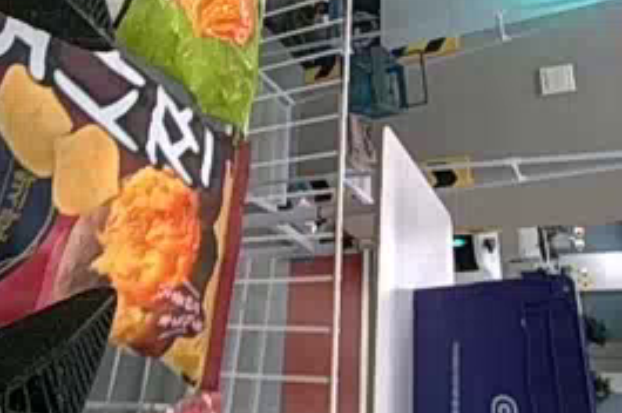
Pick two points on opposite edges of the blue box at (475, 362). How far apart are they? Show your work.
Physical size ≈ 33.1 cm
Opposite edges: (414, 362), (587, 362)
Apparent size = 587 − 414 = 173 px
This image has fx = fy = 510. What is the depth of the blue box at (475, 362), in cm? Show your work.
Depth = focal length × physical size ÷ apparent size = 510 × 33.1 ÷ 173 = 97.6 cm
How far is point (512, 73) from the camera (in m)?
2.164
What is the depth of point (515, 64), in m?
2.172
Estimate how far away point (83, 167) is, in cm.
21.2
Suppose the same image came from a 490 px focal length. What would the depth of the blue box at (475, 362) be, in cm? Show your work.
Depth = focal length × physical size ÷ apparent size = 490 × 33.1 ÷ 173 = 93.8 cm
